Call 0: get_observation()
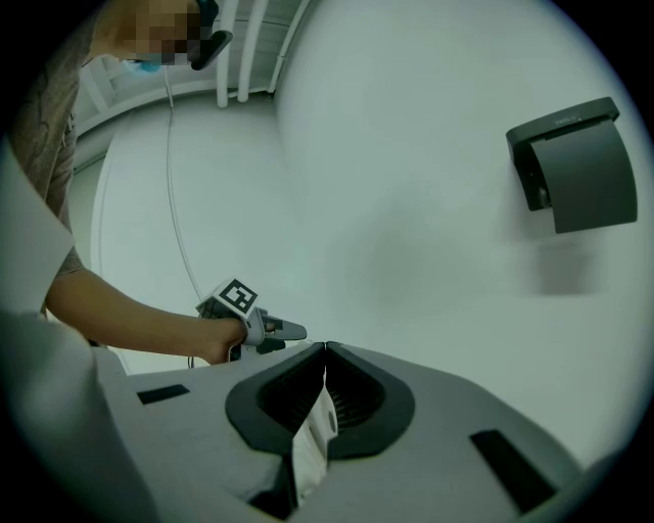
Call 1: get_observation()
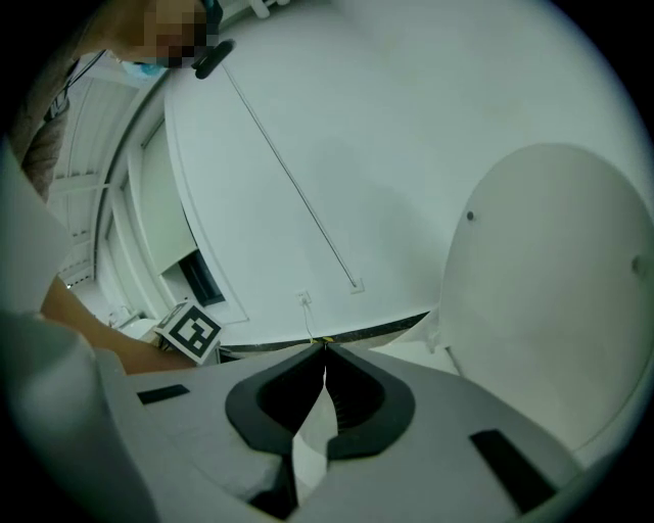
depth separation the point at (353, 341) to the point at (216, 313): 0.250 metres
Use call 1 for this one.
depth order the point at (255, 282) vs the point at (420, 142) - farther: the point at (255, 282)
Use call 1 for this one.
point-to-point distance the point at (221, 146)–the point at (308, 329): 1.367 metres
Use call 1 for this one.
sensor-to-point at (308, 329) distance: 1.048 metres
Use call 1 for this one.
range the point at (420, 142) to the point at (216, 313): 1.988 metres
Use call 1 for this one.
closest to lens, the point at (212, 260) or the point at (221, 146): the point at (221, 146)
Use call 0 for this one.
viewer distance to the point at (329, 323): 0.956 metres
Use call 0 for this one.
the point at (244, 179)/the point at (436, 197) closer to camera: the point at (436, 197)
